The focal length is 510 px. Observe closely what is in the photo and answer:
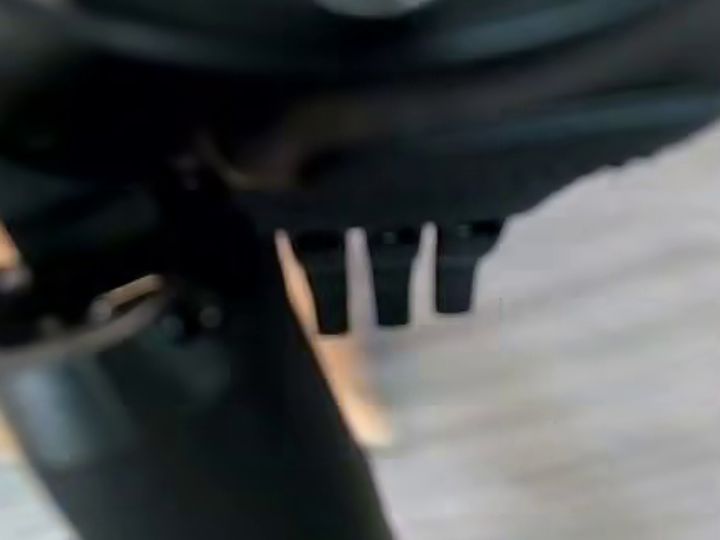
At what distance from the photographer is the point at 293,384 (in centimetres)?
6.8

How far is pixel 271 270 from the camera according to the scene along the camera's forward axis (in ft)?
0.225

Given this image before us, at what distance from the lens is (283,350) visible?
0.219 ft

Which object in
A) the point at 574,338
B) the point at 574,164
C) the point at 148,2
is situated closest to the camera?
the point at 148,2

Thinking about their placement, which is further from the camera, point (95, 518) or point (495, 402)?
point (495, 402)

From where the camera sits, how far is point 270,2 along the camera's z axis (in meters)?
0.052

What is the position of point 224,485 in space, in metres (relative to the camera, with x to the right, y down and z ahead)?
(-0.017, 0.027, 0.063)

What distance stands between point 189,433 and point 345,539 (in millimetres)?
32

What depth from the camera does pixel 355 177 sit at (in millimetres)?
67

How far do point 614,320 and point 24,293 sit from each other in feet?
2.066

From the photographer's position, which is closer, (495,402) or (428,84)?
(428,84)

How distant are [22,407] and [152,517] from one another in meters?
0.019

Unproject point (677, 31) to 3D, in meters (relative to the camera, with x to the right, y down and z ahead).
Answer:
(0.031, -0.023, 0.049)

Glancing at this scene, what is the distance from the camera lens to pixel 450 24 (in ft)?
0.185

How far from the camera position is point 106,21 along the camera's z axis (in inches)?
2.04

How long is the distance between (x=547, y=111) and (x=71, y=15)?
5.4cm

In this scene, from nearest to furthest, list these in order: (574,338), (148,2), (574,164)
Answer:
(148,2)
(574,164)
(574,338)

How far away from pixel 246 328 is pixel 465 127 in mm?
37

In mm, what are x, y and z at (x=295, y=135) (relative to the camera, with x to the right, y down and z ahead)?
(-7, -16, 60)

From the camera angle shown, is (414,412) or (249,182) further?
(414,412)

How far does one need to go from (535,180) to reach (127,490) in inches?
2.65

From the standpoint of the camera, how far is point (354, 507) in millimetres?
77

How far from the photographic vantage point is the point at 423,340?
0.690 meters
